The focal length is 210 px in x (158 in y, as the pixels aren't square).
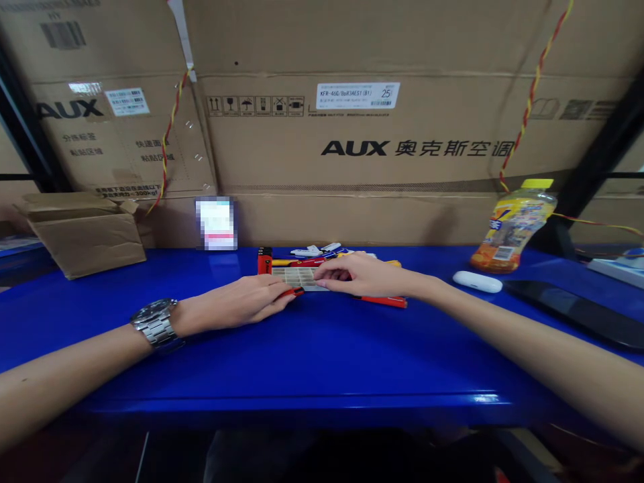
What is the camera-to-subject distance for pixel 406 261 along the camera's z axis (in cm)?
50.6

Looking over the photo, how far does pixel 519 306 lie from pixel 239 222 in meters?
0.525

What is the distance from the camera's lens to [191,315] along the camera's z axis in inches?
7.62

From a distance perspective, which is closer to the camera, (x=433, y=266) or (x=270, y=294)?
(x=270, y=294)

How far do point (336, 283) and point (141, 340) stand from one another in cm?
22.2

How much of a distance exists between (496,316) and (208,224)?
1.705 ft

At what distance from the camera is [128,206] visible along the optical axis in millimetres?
358

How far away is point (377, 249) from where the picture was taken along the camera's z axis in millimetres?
578

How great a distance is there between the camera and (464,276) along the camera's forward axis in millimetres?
404

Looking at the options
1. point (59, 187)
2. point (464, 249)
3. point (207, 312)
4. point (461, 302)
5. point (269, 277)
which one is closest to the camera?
point (207, 312)

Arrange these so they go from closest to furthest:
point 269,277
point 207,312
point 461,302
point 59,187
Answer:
point 207,312 < point 461,302 < point 269,277 < point 59,187

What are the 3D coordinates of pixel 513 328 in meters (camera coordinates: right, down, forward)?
(0.167, 0.103, 0.222)

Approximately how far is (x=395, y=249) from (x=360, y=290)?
344 mm

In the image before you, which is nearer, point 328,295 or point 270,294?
point 270,294

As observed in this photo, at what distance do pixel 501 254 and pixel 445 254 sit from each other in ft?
0.393

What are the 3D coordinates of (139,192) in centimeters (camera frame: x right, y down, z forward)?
(-40.2, -14.5, 39.2)

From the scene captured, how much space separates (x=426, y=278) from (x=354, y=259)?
81 mm

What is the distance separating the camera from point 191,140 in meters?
0.366

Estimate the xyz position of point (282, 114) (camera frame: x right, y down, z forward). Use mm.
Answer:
(-77, -321, 385)

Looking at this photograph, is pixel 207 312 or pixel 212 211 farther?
pixel 212 211

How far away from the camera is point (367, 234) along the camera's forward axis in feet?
1.830

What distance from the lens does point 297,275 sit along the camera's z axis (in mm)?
368

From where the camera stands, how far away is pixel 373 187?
0.494m
